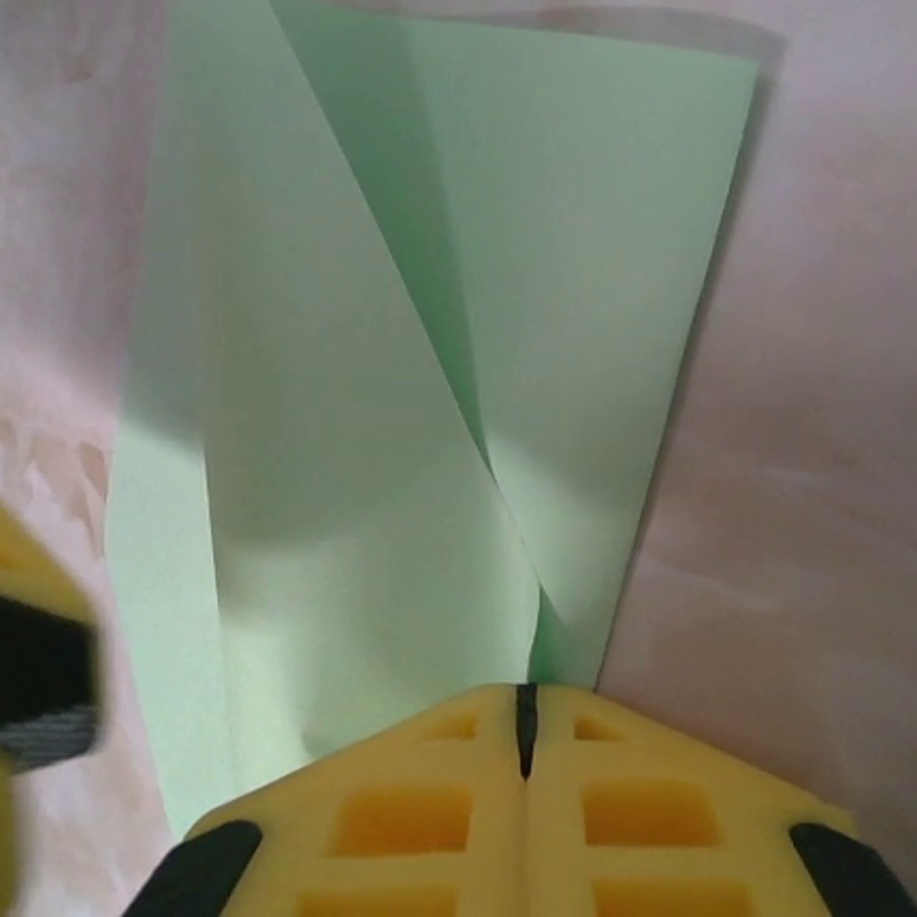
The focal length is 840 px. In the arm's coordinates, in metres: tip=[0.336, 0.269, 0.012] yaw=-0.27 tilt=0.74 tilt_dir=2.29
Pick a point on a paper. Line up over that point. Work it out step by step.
Paper: at (397, 323)
Spot straight below the gripper: (542, 724)
Gap right in the picture ≈ -0.021 m
Gap up in the picture ≈ 0.046 m
Picture right, in the arm's axes = (cos(yaw), sin(yaw)) = (cos(-0.27), sin(-0.27)) = (0.964, -0.267)
Picture up, in the arm's axes = (-sin(yaw), cos(yaw)) = (0.267, 0.964)
Move = gap right · picture right + gap up · picture up = -0.021 · (0.964, -0.267) + 0.046 · (0.267, 0.964) = (-0.008, 0.050) m
Target = tip + move = (0.336, 0.269) + (-0.008, 0.050) = (0.328, 0.319) m
Distance to move = √((-0.008)² + 0.050²) = 0.051 m
Lined up before the move (within 0.02 m)? 0.051 ≥ 0.02, so no
